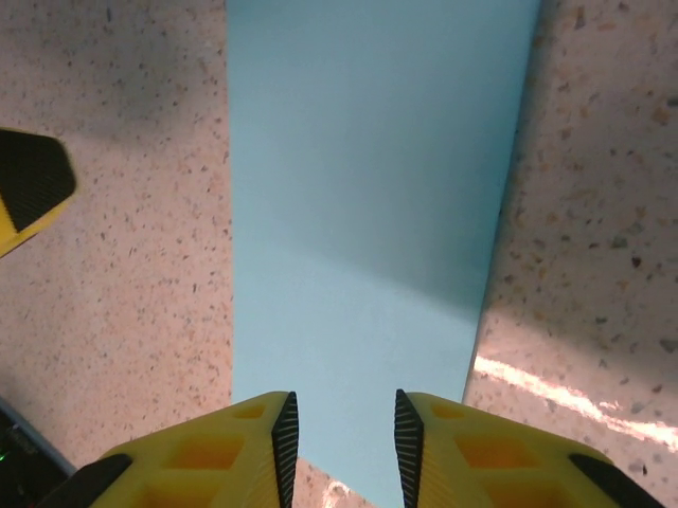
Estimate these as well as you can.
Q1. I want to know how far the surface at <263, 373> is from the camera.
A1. 0.173m

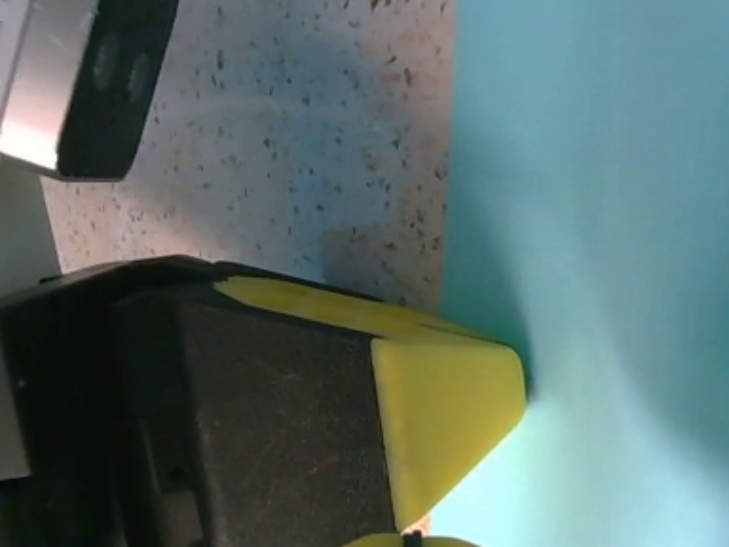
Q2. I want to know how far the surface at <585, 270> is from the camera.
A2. 0.139m

